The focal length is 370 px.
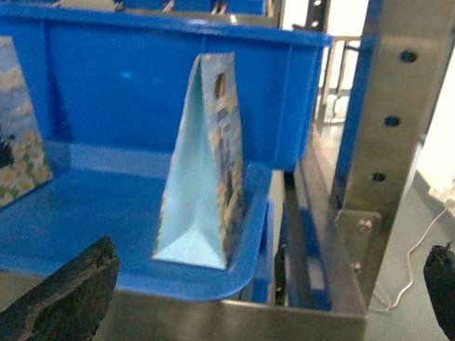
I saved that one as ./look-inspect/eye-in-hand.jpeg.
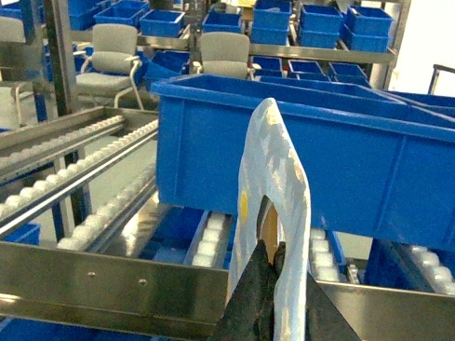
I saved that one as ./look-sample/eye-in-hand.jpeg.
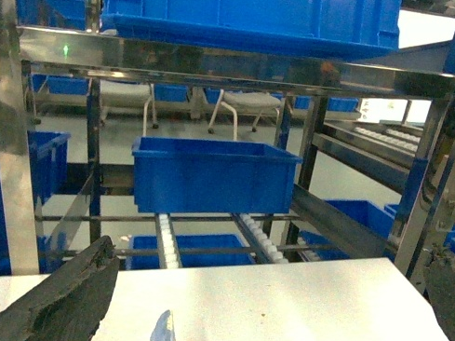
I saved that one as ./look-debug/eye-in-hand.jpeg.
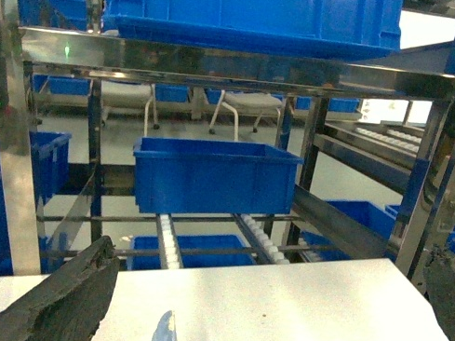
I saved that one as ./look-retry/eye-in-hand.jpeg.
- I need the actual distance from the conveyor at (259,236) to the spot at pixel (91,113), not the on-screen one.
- About 26.7 in
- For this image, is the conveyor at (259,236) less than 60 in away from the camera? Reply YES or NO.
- YES
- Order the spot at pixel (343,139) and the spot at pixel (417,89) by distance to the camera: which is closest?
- The spot at pixel (417,89)
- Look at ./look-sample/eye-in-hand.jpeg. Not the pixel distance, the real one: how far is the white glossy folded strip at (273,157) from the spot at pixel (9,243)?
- About 16.5 in
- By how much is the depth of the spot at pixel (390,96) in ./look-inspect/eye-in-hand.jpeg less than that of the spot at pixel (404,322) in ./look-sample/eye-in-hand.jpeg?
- 4.8 in
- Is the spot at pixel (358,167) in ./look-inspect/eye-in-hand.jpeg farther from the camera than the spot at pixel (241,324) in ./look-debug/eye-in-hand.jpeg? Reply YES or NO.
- NO
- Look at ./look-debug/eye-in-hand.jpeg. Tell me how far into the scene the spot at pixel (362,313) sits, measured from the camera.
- About 21.8 in
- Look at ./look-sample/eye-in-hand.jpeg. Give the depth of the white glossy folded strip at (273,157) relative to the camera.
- About 4.1 in
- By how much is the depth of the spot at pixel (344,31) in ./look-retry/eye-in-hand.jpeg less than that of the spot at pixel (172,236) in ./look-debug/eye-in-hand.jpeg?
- 16.2 in
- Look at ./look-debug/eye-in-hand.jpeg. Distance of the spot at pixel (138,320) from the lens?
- About 19.8 in
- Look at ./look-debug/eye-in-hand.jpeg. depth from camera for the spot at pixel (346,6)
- About 19.2 in
